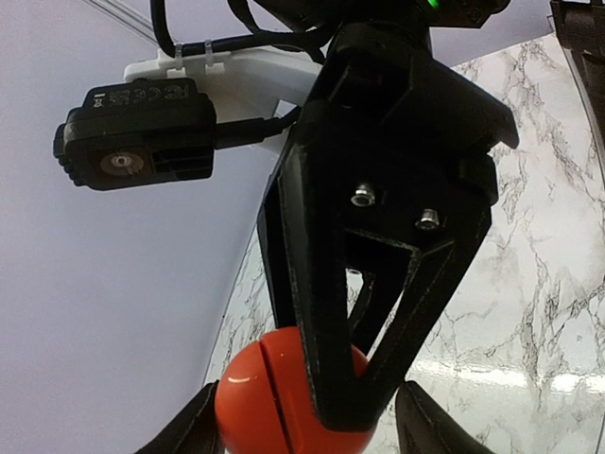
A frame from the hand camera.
When you look at this photo, can you tell me which of the two, point (423, 416) or point (55, 236), is positioned farther away from the camera that took it?
A: point (55, 236)
B: point (423, 416)
A
When you look at this photo, can you tell me which of the two, point (33, 179) or point (532, 125), is positioned farther away from the camera that took it?
A: point (33, 179)
B: point (532, 125)
A
When you look at this photo, can you tell me which of the two, point (41, 259) or point (440, 218), is positioned farther away from the camera that took it?
A: point (41, 259)
B: point (440, 218)
A
What is the distance between the camera and point (222, 424)?
A: 3.0 inches
B: 4.5 inches
A
